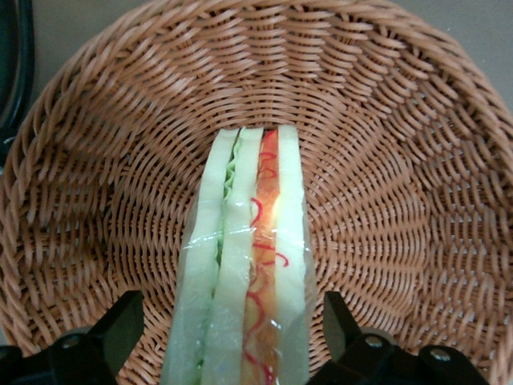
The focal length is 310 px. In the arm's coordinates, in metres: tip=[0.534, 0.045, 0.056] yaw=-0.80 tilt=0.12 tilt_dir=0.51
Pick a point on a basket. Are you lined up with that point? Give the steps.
Basket: pixel (405, 127)
Going straight down, the gripper lands at: (235, 296)
Offset right in the image ≈ 0.106 m
Offset up in the image ≈ 0.092 m
Image right, in the arm's axes = (cos(yaw), sin(yaw)) = (cos(-0.80), sin(-0.80)) = (0.697, -0.717)
Image up, in the arm's axes = (-sin(yaw), cos(yaw)) = (0.717, 0.697)
Move = offset right × image right + offset up × image up = 0.106 × (0.697, -0.717) + 0.092 × (0.717, 0.697) = (0.140, -0.012) m
New position = tip + move = (0.534, 0.045) + (0.140, -0.012) = (0.674, 0.033) m
Distance to move = √(0.140² + (-0.012)²) = 0.141 m
Lined up (within 0.02 m)? 0.141 ≥ 0.02, so no
